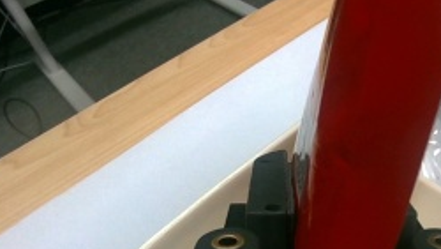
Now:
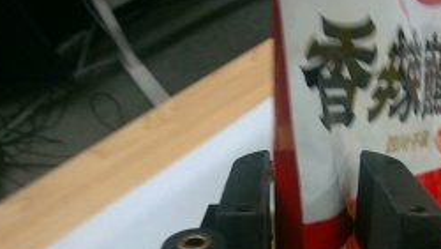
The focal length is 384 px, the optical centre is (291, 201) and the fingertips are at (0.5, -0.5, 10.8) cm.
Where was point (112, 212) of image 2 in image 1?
[28, 225]
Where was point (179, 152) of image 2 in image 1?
[103, 160]
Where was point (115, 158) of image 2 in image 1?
[31, 167]
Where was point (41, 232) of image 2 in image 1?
out of view
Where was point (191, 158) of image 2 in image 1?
[116, 165]
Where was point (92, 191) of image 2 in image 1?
[5, 203]
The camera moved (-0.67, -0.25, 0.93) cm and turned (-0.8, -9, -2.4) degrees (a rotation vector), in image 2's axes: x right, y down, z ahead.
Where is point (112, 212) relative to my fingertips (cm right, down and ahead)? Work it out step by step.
Same point in image 1: (28, 225)
Lens distortion: small
With the camera's turn undone = (28, 225) rotated by (0.8, 9, 2.4) degrees = (108, 209)
Disparity in x = 108 − 112 = -4 px, too small to triangulate
Estimated depth ≈ 26.5 cm
Right of the camera = (x − centre x) × depth ÷ focal length = (112 − 291) × 26.5 ÷ 384 = -12.4 cm
Down from the camera = (y − centre y) × depth ÷ focal length = (212 − 201) × 26.5 ÷ 384 = 0.8 cm
From the fingertips = (right, down, depth) − fingertips = (-12.4, 0.8, 26.5) − (0.5, -0.5, 10.8) = (-12.9, 1.3, 15.7) cm
Between the fingers? no
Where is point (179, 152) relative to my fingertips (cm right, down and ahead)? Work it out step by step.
Same point in image 1: (103, 160)
Lens distortion: small
With the camera's turn undone = (103, 160) rotated by (0.8, 9, 2.4) degrees = (175, 151)
Disparity in x = 175 − 179 = -4 px, too small to triangulate
Estimated depth ≈ 30.9 cm
Right of the camera = (x − centre x) × depth ÷ focal length = (179 − 291) × 30.9 ÷ 384 = -9.0 cm
Down from the camera = (y − centre y) × depth ÷ focal length = (152 − 201) × 30.9 ÷ 384 = -3.9 cm
From the fingertips = (right, down, depth) − fingertips = (-9.0, -3.9, 30.9) − (0.5, -0.5, 10.8) = (-9.5, -3.4, 20.1) cm
Between the fingers? no
